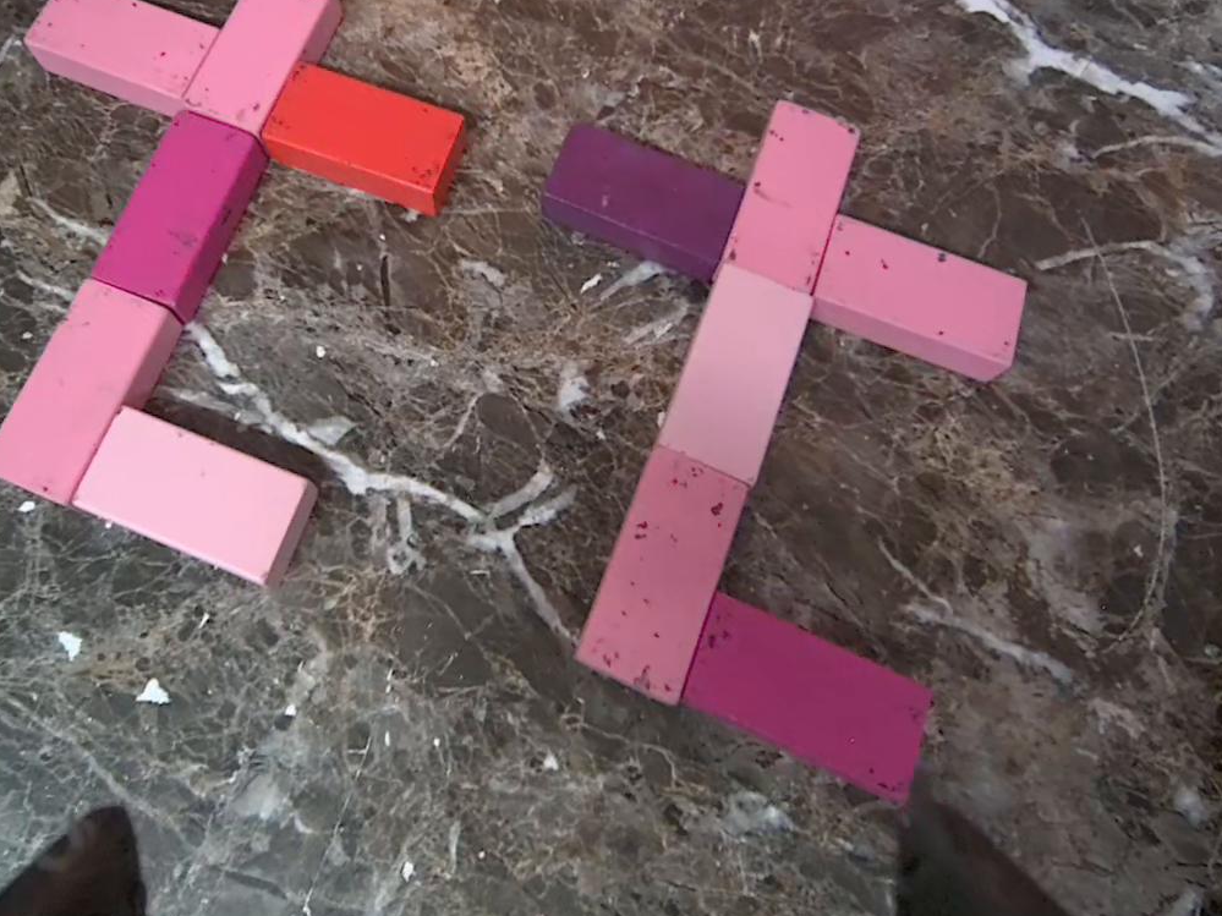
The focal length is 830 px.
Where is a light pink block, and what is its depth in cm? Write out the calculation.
Position in the image: (909, 296)
Edge pixels: (823, 266), (1016, 335)
Span in the image = sqrt((1016 - 823)^2 + (335 - 266)^2) = 205 px
Real span ≈ 6.1 cm
Depth = focal length * real span / span in the image = 830 * 6.1 / 205 = 24.7 cm
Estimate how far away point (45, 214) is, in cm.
27.6
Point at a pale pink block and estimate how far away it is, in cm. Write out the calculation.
Position in the image: (110, 346)
Edge pixels: (34, 367), (115, 413)
Span in the image = sqrt((115 - 34)^2 + (413 - 367)^2) = 93 px
Real span ≈ 2.8 cm
Depth = focal length * real span / span in the image = 830 * 2.8 / 93 = 25.0 cm
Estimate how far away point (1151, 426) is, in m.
0.258
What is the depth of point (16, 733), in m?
0.228
